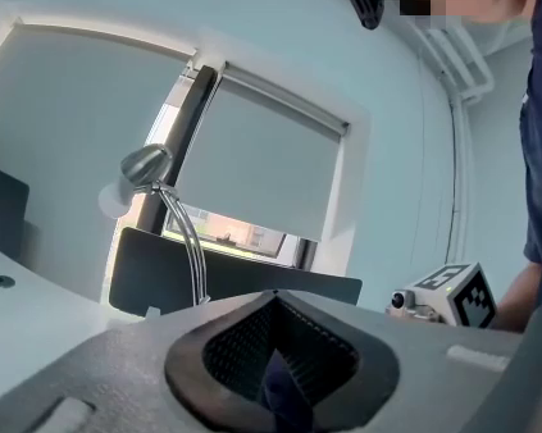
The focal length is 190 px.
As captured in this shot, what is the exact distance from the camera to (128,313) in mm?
454

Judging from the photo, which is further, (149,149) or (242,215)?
(242,215)

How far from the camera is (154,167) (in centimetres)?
21.8

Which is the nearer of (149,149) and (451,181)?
(149,149)

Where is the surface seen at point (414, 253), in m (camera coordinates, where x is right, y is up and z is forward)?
(0.810, -0.224, 0.940)

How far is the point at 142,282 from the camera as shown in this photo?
0.464m

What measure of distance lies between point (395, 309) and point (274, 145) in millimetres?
775

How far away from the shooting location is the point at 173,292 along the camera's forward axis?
0.490 m

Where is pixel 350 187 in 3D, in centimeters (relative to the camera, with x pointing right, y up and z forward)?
(36.5, 12.9, 83.7)

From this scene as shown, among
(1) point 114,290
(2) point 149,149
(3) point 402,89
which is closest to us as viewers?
(2) point 149,149

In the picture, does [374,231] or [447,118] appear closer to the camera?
[374,231]

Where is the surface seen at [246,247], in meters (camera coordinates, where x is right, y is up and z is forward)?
(-0.149, -0.193, 1.177)

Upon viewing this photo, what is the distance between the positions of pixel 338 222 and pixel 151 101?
0.942 metres

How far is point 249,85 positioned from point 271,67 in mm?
129

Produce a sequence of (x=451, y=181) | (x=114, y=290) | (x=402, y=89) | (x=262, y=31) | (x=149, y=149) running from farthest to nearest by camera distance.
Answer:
1. (x=451, y=181)
2. (x=402, y=89)
3. (x=262, y=31)
4. (x=114, y=290)
5. (x=149, y=149)

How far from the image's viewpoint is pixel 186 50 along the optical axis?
2.097ft

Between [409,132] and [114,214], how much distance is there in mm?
1347

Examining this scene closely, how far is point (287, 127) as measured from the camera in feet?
2.745

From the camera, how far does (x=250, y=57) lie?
2.166 ft

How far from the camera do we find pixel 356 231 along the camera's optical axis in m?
0.769

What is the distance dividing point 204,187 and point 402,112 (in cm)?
118.2

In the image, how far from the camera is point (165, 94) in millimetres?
633

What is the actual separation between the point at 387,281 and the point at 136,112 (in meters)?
1.340
